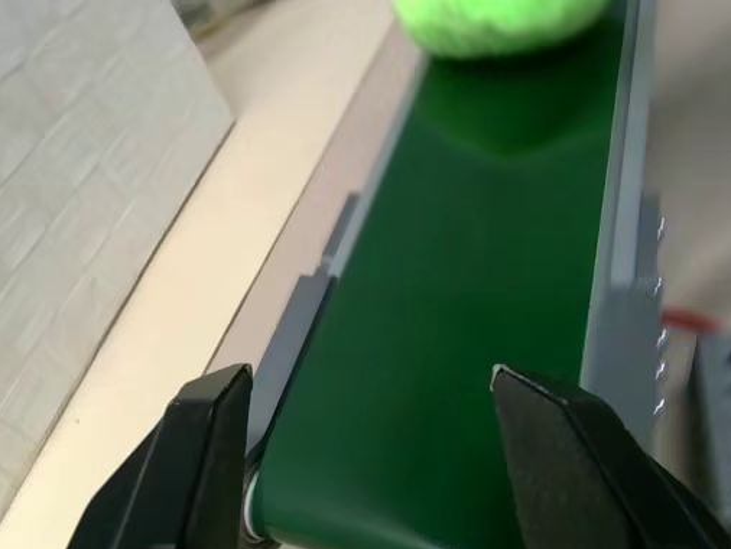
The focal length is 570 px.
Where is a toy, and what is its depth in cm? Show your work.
Location: (496, 22)
Edge pixels: (406, 29), (585, 29)
Apparent span = 585 − 406 = 179 px
True span ≈ 6.9 cm
Distance = focal length × true span / apparent span = 570 × 6.9 / 179 = 22.0 cm
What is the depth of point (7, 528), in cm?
26.6
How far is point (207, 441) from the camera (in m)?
0.07
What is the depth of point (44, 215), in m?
0.29
